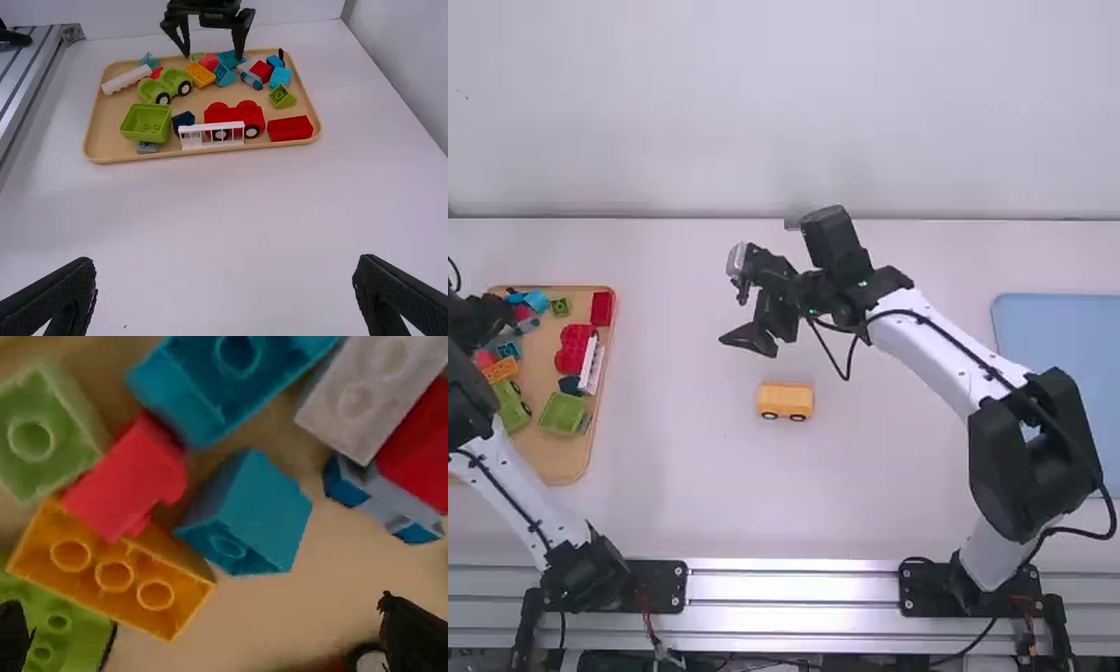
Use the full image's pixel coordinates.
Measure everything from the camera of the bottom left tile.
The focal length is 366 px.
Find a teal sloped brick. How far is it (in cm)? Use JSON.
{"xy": [246, 513], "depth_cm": 11.4}
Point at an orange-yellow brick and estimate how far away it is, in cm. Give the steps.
Location: (115, 579)
Edge pixels: (29, 526), (204, 600)
Size in pixels = sqrt((204 - 29)^2 + (600 - 526)^2) = 190 px
Physical size ≈ 6.4 cm
Distance = focal length * physical size / size in pixels = 366 * 6.4 / 190 = 12.3 cm
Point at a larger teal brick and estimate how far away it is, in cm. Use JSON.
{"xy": [235, 350], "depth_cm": 10.4}
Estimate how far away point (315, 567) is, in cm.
15.6
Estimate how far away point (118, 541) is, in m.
0.125
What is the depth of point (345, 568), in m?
0.157
